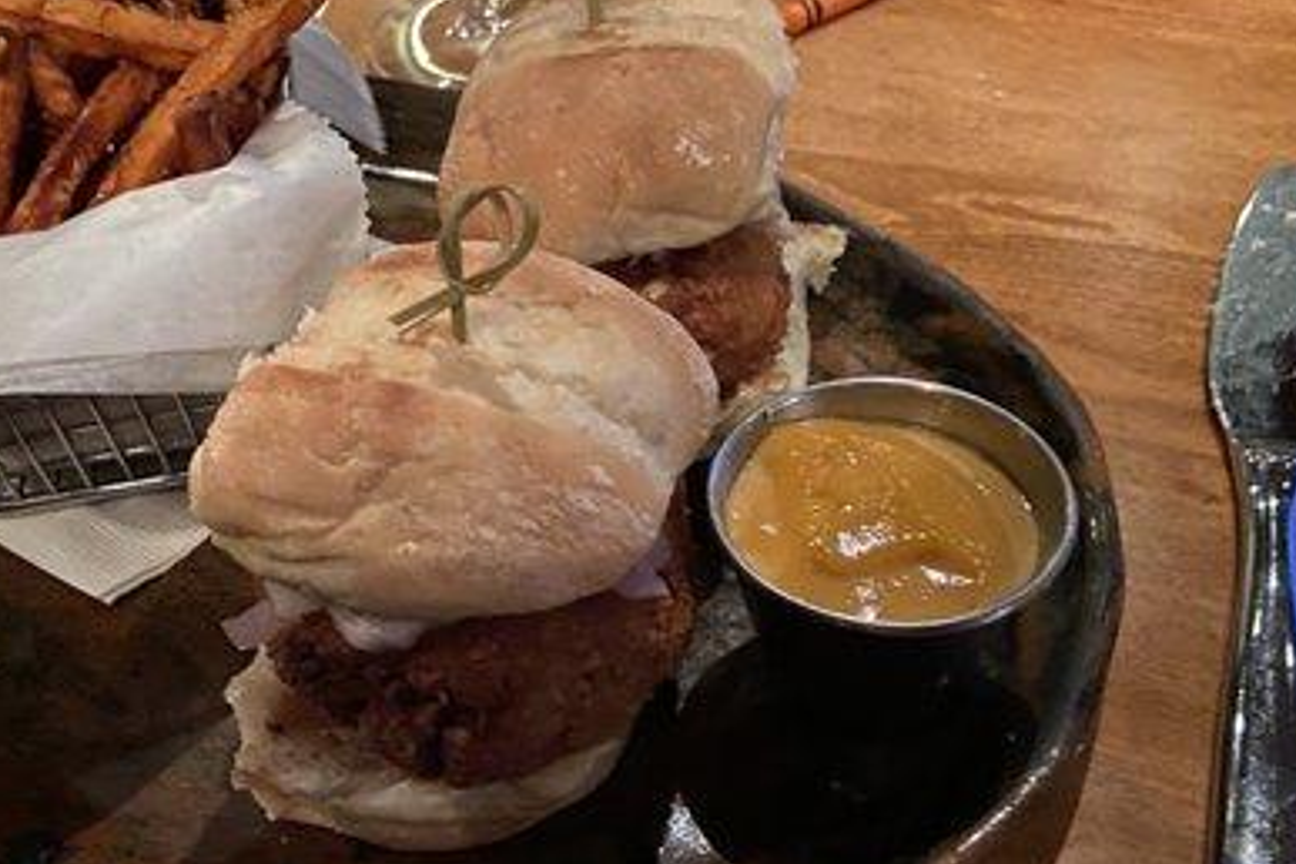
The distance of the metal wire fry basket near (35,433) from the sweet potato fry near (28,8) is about nine centimetres.
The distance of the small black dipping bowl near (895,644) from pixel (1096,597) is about five centimetres.
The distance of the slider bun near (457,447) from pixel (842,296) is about sixteen centimetres.
